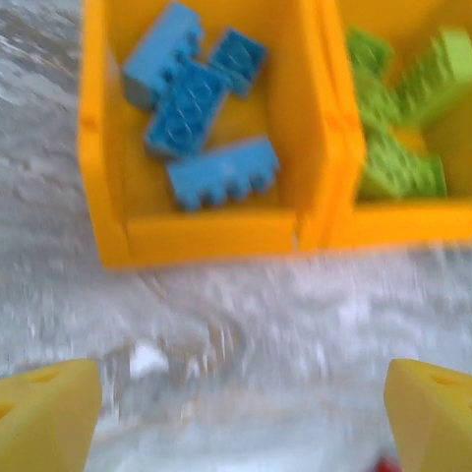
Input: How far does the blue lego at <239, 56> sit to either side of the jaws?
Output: left 0.2 centimeters
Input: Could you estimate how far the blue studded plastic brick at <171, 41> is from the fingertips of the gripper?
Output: 21.2 centimeters
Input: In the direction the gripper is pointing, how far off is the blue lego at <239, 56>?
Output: 21.0 centimeters
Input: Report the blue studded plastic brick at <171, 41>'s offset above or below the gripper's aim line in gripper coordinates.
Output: up 7.8 centimeters
